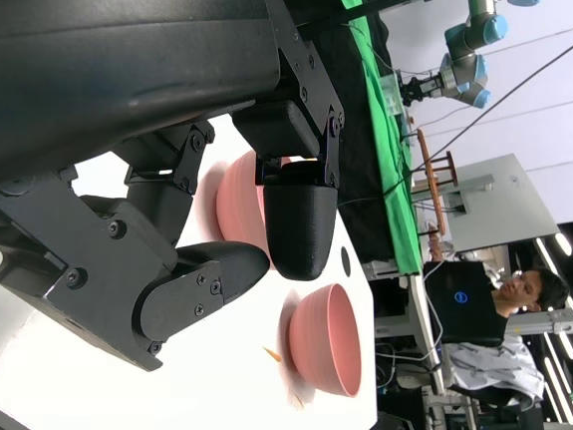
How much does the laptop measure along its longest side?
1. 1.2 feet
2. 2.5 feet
1
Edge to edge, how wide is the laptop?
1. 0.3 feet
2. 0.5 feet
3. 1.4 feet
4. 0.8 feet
4
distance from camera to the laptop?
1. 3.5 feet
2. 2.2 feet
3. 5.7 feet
3
